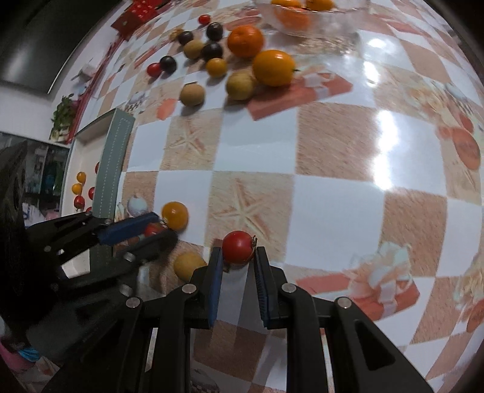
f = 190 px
Q1. Looking at the red tomato seen at x=237, y=247, how wide is it?
A1. around 2.0 cm

Q2. Looking at the picture, what's the actual width of the small orange tomato seen at x=174, y=212?
A2. around 2.2 cm

Q3. What is the direct line distance between the small yellow fruit seen at x=185, y=264 and the small orange tomato seen at x=174, y=212?
A3. around 4.3 cm

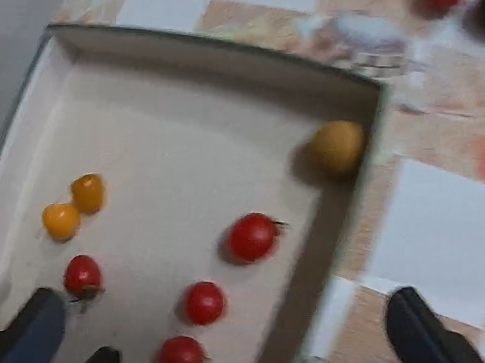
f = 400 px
Q4. What is the direct line distance between the small yellow fruit seen at x=336, y=146 and the red tomato seen at x=203, y=300?
A4. around 8.9 cm

